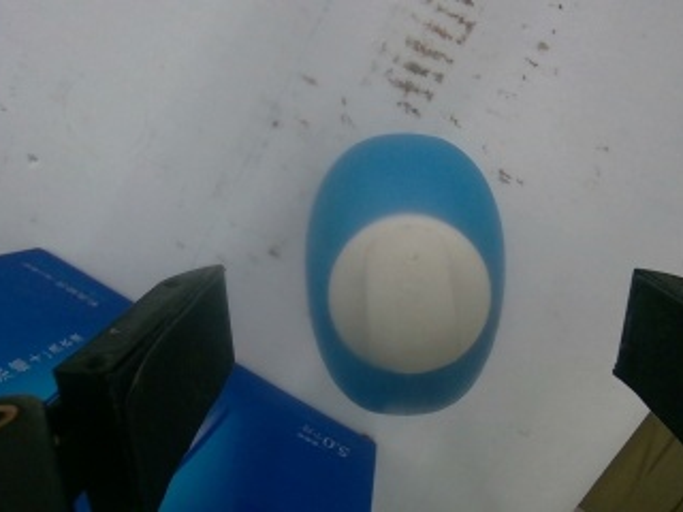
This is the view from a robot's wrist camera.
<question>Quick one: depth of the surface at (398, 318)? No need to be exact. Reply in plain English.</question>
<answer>That's 0.09 m.</answer>
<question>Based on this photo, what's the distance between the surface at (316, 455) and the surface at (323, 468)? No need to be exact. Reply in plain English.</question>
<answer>About 0.01 m.</answer>
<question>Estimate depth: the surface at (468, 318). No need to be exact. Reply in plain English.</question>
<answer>I'd say 0.09 m.</answer>
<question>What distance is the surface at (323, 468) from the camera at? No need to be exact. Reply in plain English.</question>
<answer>Around 0.25 m.</answer>
